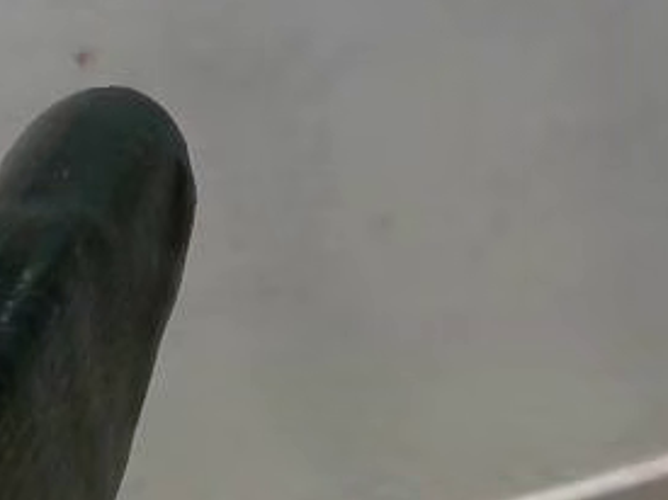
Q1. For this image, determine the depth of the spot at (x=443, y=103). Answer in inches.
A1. 30.4 in.

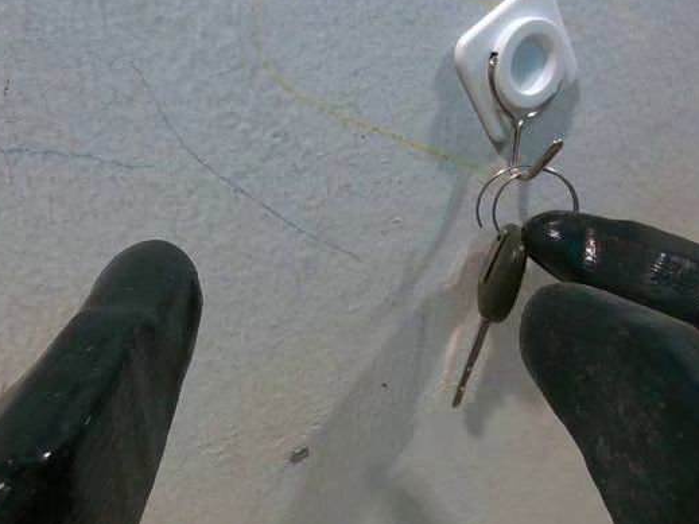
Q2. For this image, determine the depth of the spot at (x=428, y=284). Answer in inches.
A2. 8.6 in.

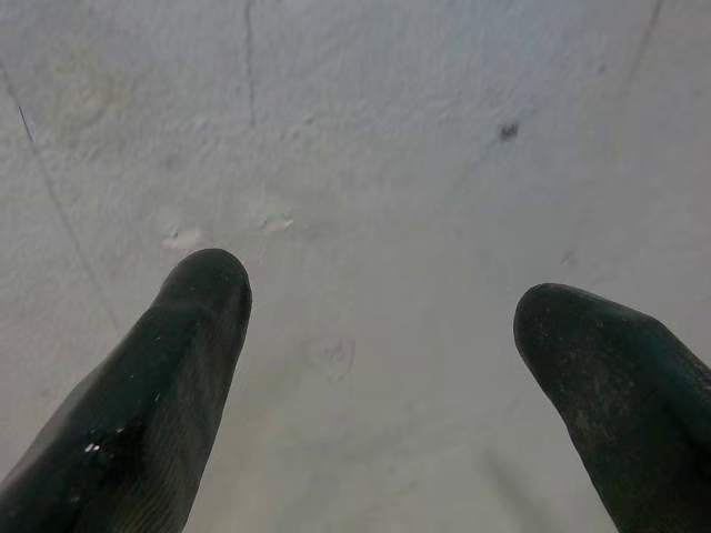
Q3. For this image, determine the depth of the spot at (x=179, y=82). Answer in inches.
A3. 6.2 in.

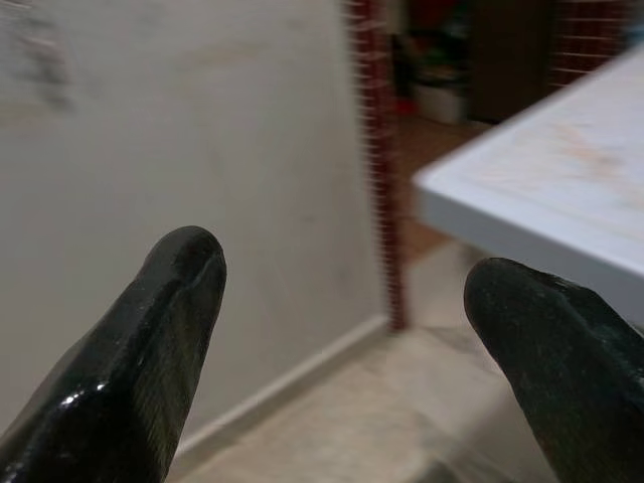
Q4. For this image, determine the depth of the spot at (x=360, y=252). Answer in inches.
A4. 37.1 in.

